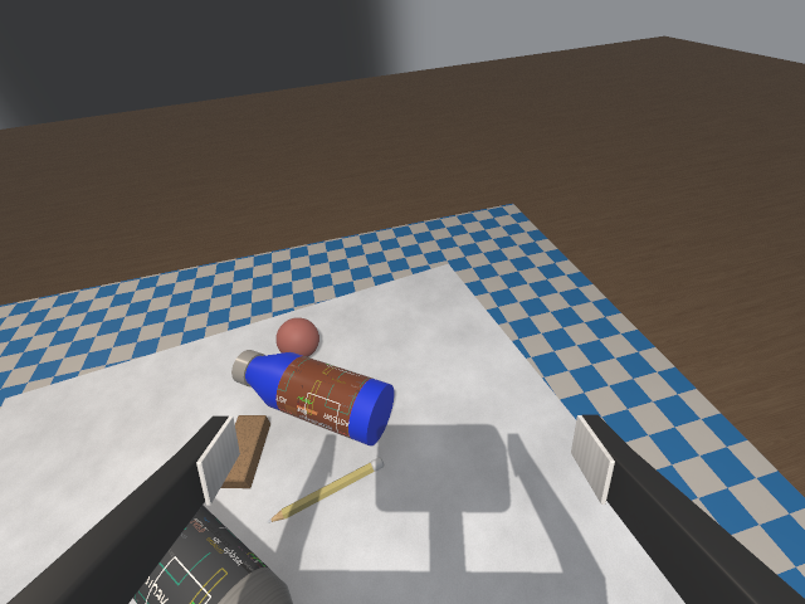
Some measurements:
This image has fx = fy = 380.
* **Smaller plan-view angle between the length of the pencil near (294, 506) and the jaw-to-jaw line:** 27 degrees
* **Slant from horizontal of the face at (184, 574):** 0 degrees
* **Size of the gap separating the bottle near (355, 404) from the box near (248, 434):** 0.3 inches
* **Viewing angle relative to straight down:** 47 degrees
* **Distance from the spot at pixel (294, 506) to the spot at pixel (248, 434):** 2.7 inches
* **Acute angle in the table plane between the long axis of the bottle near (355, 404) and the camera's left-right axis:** 23 degrees
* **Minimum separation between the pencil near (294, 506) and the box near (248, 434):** 1.2 inches
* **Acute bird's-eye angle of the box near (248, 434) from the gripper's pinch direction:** 88 degrees
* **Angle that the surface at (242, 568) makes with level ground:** 46 degrees
